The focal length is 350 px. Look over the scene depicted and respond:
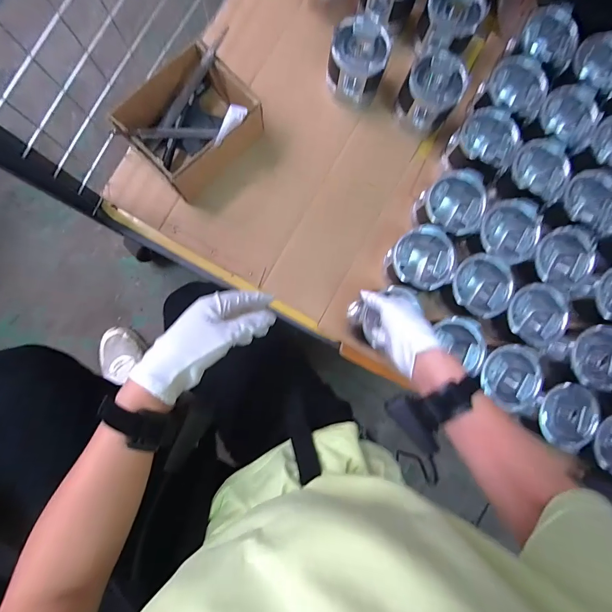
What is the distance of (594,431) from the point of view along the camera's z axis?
1.764 feet

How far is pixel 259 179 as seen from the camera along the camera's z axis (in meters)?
0.627

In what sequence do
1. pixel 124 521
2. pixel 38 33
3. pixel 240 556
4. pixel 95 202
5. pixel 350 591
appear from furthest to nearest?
pixel 95 202, pixel 38 33, pixel 124 521, pixel 240 556, pixel 350 591

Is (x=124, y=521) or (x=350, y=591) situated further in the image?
(x=124, y=521)

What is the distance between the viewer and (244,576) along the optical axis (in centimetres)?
22.5

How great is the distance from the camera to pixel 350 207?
636 mm

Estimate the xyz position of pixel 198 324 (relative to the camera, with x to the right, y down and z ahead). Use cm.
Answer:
(-10.5, 1.9, 33.7)

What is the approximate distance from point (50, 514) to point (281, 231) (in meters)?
0.495

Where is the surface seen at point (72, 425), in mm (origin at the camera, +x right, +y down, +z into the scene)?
(-269, 137, 397)

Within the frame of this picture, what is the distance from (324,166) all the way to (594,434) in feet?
2.054

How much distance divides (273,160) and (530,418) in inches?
24.60

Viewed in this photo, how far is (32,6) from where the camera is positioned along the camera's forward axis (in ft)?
1.223

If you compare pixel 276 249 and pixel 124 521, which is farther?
pixel 276 249

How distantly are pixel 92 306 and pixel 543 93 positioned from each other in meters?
0.970

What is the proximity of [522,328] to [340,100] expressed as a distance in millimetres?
528

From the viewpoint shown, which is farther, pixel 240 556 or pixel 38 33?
pixel 38 33

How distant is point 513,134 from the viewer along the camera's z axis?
563 mm

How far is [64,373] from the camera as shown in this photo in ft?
1.272

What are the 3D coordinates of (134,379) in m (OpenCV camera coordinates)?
(-0.154, 0.066, 0.311)

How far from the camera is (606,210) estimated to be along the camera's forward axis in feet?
1.867

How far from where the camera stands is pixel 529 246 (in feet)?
1.848

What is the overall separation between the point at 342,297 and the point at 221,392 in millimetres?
273

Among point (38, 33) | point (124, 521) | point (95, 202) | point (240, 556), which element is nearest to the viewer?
point (240, 556)
